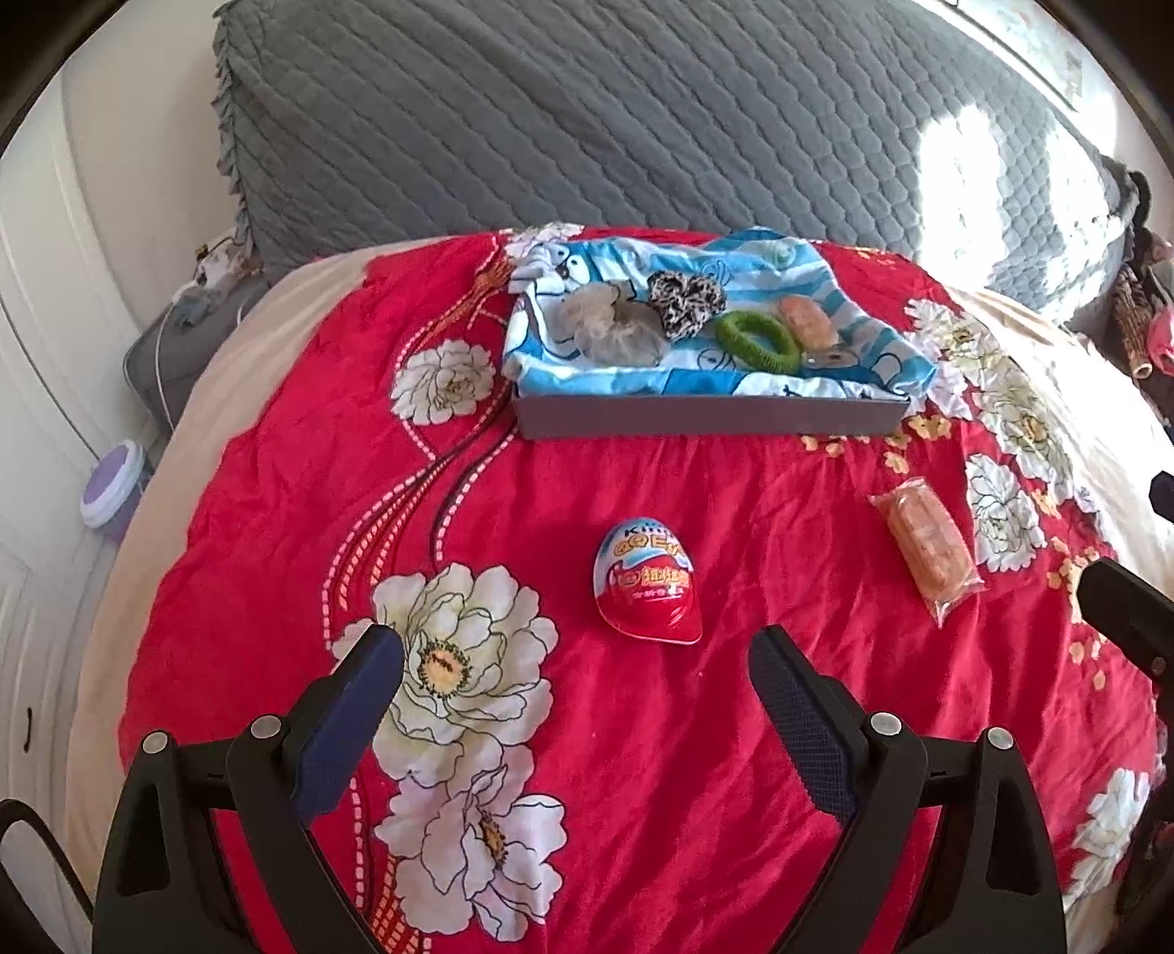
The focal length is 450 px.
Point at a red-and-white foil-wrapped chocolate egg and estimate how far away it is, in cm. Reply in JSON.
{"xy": [646, 584], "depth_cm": 21.4}
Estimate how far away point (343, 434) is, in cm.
31.1
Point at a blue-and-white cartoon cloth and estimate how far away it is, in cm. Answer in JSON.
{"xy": [844, 344], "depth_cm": 32.9}
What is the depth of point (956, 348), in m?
0.362
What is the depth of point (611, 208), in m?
0.574
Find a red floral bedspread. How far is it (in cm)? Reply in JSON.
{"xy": [733, 770], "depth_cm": 18.4}
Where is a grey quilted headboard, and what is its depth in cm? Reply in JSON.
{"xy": [587, 118], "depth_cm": 47.0}
